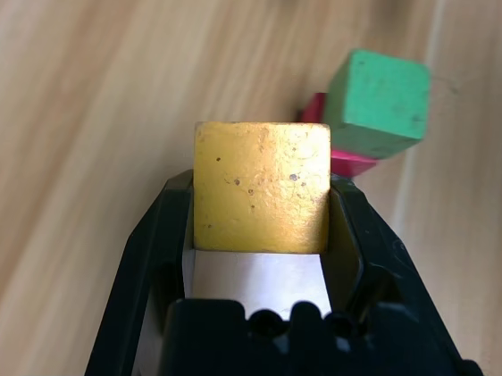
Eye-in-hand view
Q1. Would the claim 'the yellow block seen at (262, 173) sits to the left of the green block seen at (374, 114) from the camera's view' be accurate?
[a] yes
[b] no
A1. [a] yes

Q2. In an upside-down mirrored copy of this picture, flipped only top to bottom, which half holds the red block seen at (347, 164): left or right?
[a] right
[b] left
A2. [a] right

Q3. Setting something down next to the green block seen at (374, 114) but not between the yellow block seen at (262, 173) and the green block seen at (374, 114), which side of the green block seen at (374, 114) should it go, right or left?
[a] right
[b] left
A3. [a] right

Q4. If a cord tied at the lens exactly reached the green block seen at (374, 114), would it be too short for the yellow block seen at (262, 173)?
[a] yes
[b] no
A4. [b] no

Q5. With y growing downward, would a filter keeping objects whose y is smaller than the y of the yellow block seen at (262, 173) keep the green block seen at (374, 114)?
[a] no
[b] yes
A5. [b] yes

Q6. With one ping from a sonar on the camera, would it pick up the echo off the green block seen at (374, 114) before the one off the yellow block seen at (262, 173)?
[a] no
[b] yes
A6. [a] no

